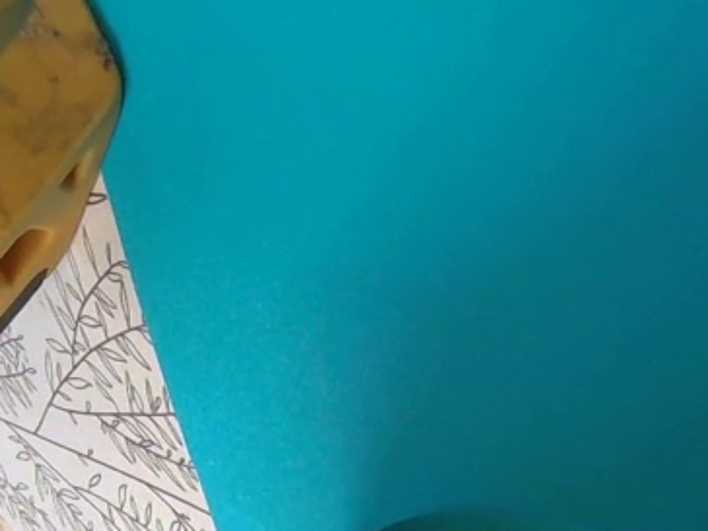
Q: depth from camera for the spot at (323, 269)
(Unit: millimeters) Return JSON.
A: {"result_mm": 76}
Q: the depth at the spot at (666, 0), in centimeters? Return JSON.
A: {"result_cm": 4.9}
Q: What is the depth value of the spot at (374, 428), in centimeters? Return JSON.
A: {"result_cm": 7.8}
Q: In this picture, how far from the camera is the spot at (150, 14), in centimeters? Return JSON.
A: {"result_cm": 8.2}
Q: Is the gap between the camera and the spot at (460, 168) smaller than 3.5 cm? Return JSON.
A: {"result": false}
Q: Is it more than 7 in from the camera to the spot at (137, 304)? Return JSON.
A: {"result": false}
